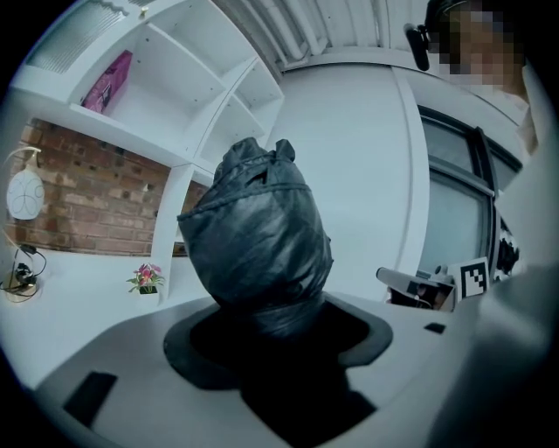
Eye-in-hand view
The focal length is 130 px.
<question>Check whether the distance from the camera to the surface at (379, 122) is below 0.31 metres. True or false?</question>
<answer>false</answer>
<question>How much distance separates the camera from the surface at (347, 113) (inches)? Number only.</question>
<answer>25.7</answer>
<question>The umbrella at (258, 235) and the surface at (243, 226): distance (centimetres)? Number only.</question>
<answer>0.9</answer>
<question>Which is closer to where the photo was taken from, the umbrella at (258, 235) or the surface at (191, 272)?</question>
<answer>umbrella at (258, 235)</answer>
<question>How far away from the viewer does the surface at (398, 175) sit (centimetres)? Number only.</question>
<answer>50.1</answer>
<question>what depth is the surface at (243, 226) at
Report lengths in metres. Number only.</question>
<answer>0.068</answer>
